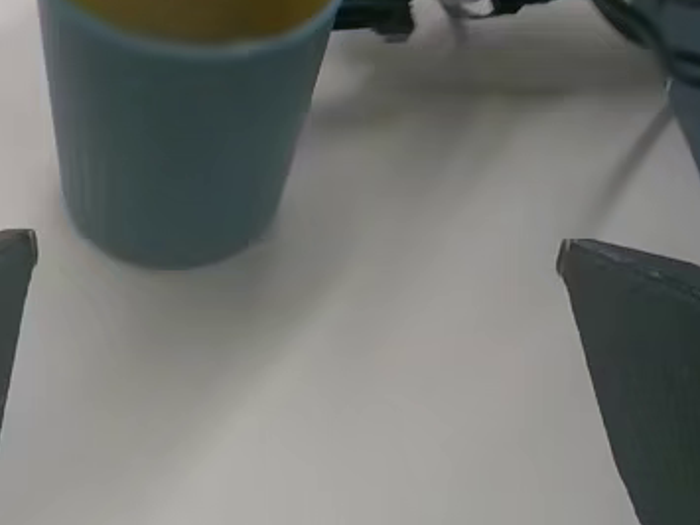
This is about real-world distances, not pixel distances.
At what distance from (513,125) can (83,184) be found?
0.174 metres

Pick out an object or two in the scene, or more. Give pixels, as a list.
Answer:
- mug (180,60)

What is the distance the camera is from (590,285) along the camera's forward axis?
9.6cm

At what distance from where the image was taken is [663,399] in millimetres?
86

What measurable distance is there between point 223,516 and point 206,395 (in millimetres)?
34

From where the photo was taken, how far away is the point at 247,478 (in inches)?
8.33

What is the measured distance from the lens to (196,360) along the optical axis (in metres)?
0.228

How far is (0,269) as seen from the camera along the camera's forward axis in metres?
0.085

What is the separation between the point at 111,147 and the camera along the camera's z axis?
206 mm

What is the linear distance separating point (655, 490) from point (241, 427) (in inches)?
5.83

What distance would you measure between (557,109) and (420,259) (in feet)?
0.357

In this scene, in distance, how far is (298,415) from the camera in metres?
0.225

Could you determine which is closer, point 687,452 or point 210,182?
point 687,452

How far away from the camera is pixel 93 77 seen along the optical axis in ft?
0.617

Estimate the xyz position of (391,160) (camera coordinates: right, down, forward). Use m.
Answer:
(0.015, -0.038, 0.289)

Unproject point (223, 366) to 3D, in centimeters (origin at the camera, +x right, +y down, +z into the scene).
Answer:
(-3.7, 3.0, 22.8)

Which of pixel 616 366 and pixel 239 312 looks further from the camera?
pixel 239 312

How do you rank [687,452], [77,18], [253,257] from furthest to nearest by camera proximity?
[253,257], [77,18], [687,452]
